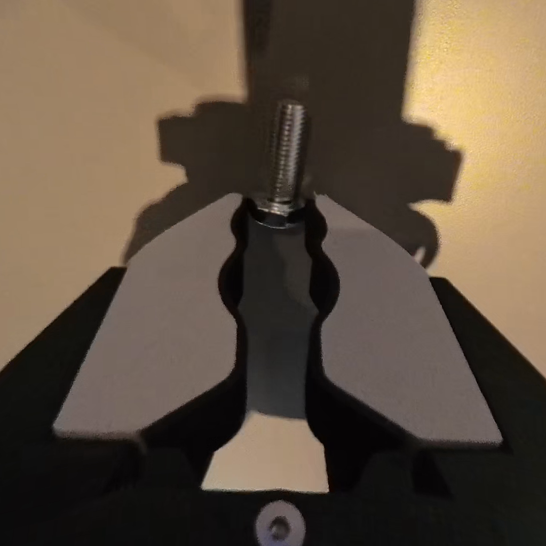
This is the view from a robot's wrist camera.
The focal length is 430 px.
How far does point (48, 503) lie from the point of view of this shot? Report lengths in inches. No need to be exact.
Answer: 2 inches
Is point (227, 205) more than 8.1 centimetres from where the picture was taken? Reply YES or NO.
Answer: YES
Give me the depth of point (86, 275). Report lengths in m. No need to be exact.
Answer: 0.18 metres
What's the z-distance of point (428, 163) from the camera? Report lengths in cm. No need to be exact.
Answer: 13 centimetres
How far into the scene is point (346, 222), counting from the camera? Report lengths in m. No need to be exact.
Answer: 0.11 metres
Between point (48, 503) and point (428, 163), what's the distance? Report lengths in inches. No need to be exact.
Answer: 5 inches
